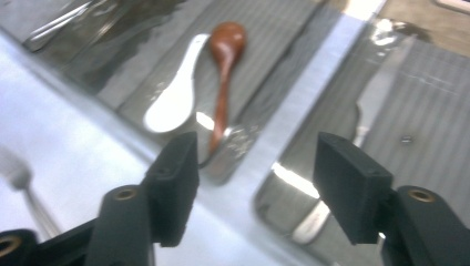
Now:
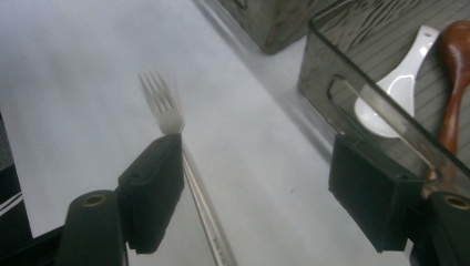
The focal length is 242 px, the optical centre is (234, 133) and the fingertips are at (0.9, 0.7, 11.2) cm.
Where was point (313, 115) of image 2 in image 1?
[132, 131]
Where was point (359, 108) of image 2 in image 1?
[149, 116]
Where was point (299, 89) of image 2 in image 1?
[118, 114]
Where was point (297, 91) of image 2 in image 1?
[117, 116]
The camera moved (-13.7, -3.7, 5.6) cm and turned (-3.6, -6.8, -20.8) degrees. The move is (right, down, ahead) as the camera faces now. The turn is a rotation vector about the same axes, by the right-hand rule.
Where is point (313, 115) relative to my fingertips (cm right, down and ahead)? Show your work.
In image 1: (132, 131)
Lens distortion: small
Without the rotation = (132, 131) rotated by (3.6, 6.8, 20.8) degrees = (173, 87)
Disparity in x = 173 - 313 = -140 px
Pixels from centre = 173 - 234 = -61 px
Depth = (focal length * move right - pixels from centre * move ahead) / disparity = (242 * (-13.7) - (-61) * 5.6) / (-140) = (-3315.4 - (-341.6)) / (-140) = -2973.8 / (-140) = 21.2 cm
Right of the camera = (x - centre x) * depth / focal length = (313 - 234) * 21.2 / 242 = 6.9 cm
Down from the camera = (y - centre y) * depth / focal length = (115 - 133) * 21.2 / 242 = -1.6 cm
From the fingertips = (right, down, depth) - fingertips = (6.9, -1.6, 21.2) - (0.9, 0.7, 11.2) = (6.0, -2.3, 10.0) cm
Is that point where the fingertips would close? no
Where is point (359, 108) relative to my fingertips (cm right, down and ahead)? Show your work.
In image 1: (149, 116)
Lens distortion: small
Without the rotation = (149, 116) rotated by (3.6, 6.8, 20.8) degrees = (193, 78)
Disparity in x = 193 - 359 = -166 px
Pixels from centre = 193 - 234 = -41 px
Depth = (focal length * move right - pixels from centre * move ahead) / disparity = (242 * (-13.7) - (-41) * 5.6) / (-166) = (-3315.4 - (-229.6)) / (-166) = -3085.8 / (-166) = 18.6 cm
Right of the camera = (x - centre x) * depth / focal length = (359 - 234) * 18.6 / 242 = 9.6 cm
Down from the camera = (y - centre y) * depth / focal length = (108 - 133) * 18.6 / 242 = -1.9 cm
From the fingertips = (right, down, depth) - fingertips = (9.6, -1.9, 18.6) - (0.9, 0.7, 11.2) = (8.7, -2.6, 7.4) cm
Is that point where the fingertips would close? no
